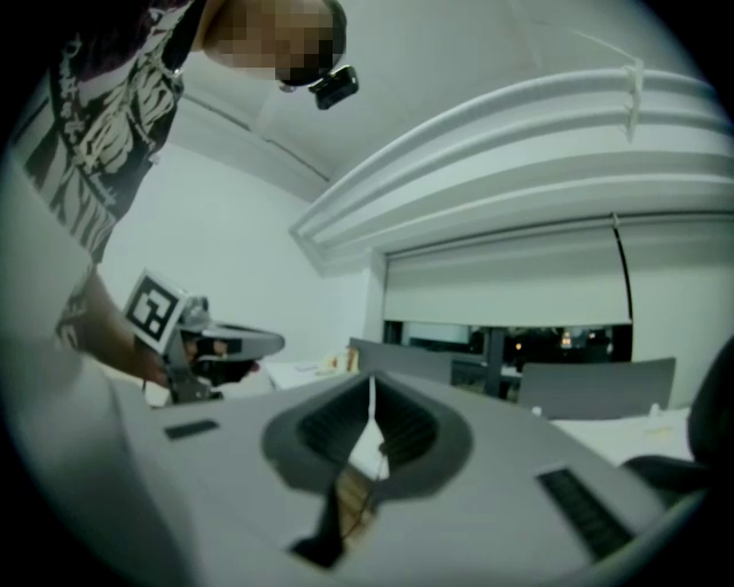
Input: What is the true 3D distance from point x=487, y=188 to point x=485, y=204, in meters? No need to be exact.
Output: 0.11 m
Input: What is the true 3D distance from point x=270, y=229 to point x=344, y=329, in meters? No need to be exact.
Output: 1.26 m
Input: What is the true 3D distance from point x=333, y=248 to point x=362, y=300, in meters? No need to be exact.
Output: 0.88 m
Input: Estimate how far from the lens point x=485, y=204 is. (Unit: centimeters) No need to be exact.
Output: 87 cm
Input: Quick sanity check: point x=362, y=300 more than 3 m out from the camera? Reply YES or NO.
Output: NO
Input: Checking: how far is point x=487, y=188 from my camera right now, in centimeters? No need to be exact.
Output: 86 cm
